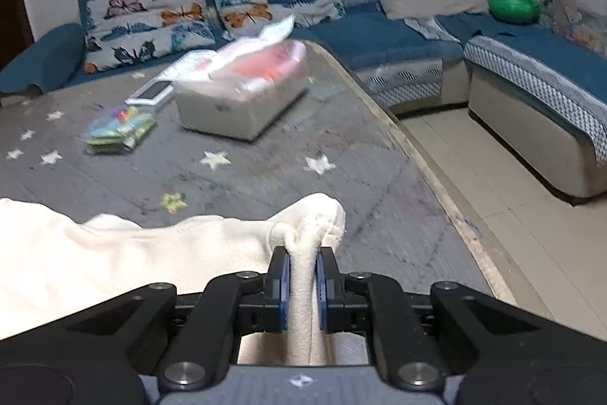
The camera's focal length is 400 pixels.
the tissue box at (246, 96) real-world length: 5 inches
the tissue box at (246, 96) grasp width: 3 inches
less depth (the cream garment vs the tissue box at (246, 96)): the cream garment
